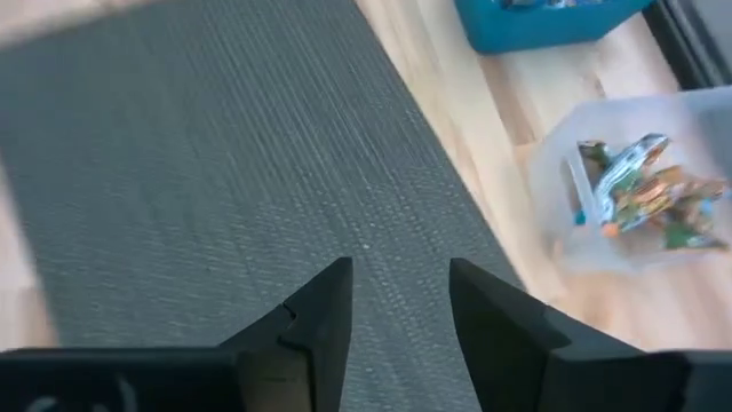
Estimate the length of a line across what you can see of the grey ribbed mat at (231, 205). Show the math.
Actual size ≈ 38.9 cm
Edge pixels: (17, 205), (475, 205)
Size in pixels = 475 − 17 = 458 px
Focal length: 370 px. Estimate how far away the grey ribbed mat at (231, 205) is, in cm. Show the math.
Distance from the camera = focal length × actual size / size in pixels = 370 × 38.9 / 458 = 31.4 cm
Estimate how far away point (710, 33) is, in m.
0.417
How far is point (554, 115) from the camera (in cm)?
38.8
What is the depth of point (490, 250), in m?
0.339
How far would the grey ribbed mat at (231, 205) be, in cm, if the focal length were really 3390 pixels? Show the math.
Distance from the camera = focal length × actual size / size in pixels = 3390 × 38.9 / 458 = 287.9 cm
